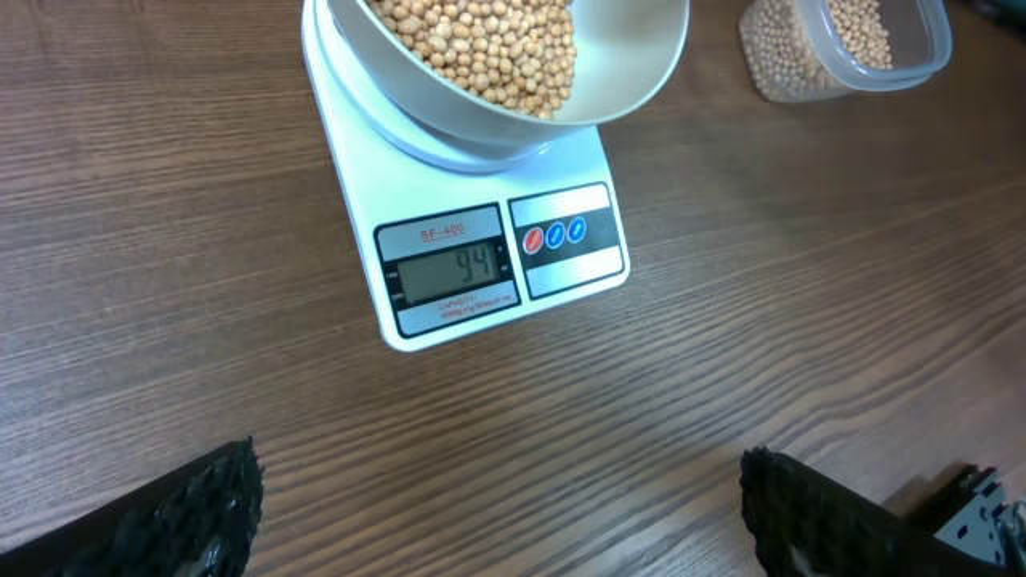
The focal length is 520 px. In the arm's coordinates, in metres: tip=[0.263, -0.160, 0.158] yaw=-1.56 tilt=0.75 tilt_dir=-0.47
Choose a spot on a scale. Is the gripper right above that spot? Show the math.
Scale: at (489, 226)
Spot straight below the gripper: (369, 420)
Error right in the image ≈ 0.052 m
Error up in the image ≈ 0.097 m
Image right, in the arm's axes = (cos(yaw), sin(yaw)) = (cos(-1.56), sin(-1.56)) = (0.011, -1.000)
Image up, in the arm's axes = (-sin(yaw), cos(yaw)) = (1.000, 0.011)
Move = error right × image right + error up × image up = 0.052 × (0.011, -1.000) + 0.097 × (1.000, 0.011) = (0.098, -0.051) m
Goal = tip + move = (0.263, -0.160) + (0.098, -0.051) = (0.361, -0.211) m
Length of the move = √(0.098² + (-0.051)²) = 0.110 m
Lined up (within 0.02 m)? 0.110 ≥ 0.02, so no
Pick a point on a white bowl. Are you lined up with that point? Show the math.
White bowl: at (629, 31)
Spot straight below the gripper: (369, 420)
Error right in the image ≈ 0.105 m
Error up in the image ≈ 0.194 m
Image right, in the arm's axes = (cos(yaw), sin(yaw)) = (cos(-1.56), sin(-1.56)) = (0.011, -1.000)
Image up, in the arm's axes = (-sin(yaw), cos(yaw)) = (1.000, 0.011)
Move = error right × image right + error up × image up = 0.105 × (0.011, -1.000) + 0.194 × (1.000, 0.011) = (0.195, -0.103) m
Goal = tip + move = (0.263, -0.160) + (0.195, -0.103) = (0.458, -0.263) m
Length of the move = √(0.195² + (-0.103)²) = 0.221 m
Lined up (within 0.02 m)? 0.221 ≥ 0.02, so no
